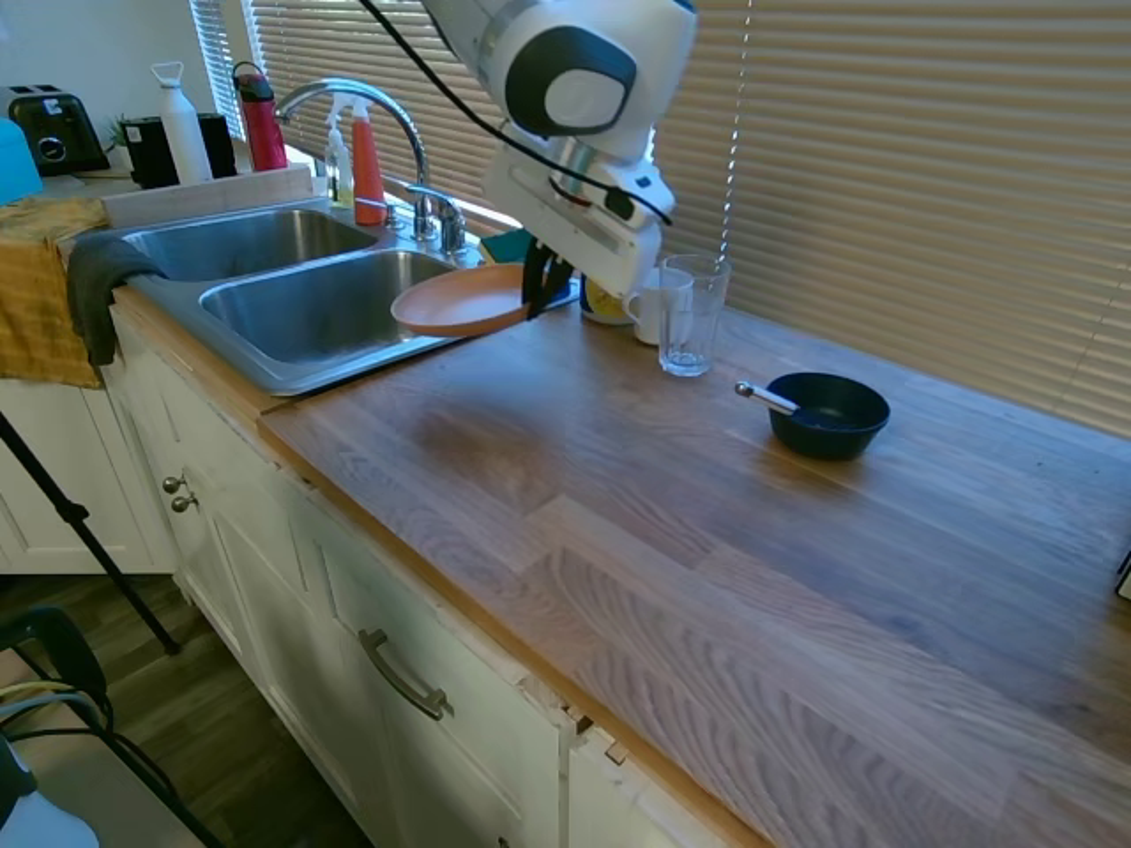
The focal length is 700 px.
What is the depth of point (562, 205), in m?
0.677
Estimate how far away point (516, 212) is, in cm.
70.9
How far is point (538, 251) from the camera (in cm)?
72.4
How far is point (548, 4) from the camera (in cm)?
50.6
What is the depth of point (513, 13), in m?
0.510
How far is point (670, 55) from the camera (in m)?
0.556
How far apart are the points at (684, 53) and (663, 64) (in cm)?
2.3
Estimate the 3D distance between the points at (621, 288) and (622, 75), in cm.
19.7
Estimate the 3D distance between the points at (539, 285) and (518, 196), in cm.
9.3
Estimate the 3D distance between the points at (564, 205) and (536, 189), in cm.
3.6
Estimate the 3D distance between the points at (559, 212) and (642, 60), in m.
0.167
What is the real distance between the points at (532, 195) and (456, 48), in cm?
15.4
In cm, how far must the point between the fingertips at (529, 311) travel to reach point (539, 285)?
4.7
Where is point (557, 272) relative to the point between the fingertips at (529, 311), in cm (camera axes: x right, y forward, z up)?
3.2, -6.0, 3.1
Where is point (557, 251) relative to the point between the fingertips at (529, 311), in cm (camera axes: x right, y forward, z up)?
3.3, -7.1, 5.0
